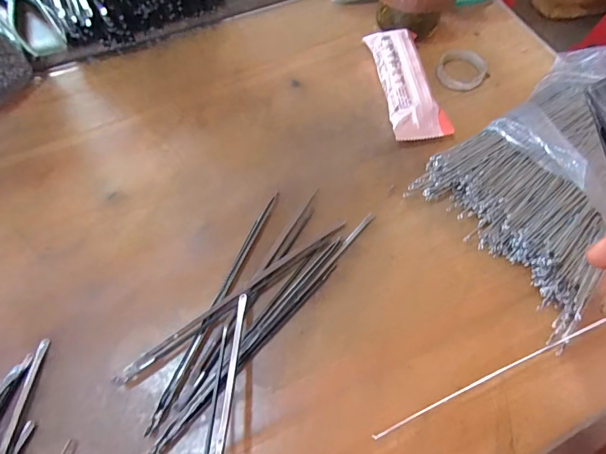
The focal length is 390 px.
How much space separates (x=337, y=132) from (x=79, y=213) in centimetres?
22.4

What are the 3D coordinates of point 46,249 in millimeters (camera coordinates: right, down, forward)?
(-191, 17, 299)

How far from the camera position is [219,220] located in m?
0.313

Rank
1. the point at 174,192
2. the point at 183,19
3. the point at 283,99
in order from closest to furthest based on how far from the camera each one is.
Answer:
1. the point at 174,192
2. the point at 283,99
3. the point at 183,19

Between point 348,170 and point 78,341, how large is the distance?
238mm

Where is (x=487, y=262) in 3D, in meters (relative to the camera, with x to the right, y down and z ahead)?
(0.142, 0.028, 0.294)

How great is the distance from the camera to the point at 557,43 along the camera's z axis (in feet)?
4.601

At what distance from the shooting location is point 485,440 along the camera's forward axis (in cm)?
24.0

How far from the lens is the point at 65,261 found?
295 millimetres

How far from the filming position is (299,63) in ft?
1.289

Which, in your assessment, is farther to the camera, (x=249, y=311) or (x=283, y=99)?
(x=283, y=99)

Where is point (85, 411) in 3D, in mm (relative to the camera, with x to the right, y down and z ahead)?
(-137, 116, 252)

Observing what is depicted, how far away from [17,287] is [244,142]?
20.2 cm

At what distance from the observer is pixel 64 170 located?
336mm

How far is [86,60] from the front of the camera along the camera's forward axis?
39.5 centimetres

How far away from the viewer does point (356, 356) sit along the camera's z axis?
0.264m

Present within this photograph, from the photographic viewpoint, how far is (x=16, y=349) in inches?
10.50

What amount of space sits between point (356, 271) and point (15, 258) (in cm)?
25.2

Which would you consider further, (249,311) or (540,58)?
(540,58)

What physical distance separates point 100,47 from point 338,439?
1.324ft

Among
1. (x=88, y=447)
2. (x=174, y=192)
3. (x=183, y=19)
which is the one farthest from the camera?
(x=183, y=19)

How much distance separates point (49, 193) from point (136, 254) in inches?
3.79

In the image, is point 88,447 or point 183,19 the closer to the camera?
point 88,447
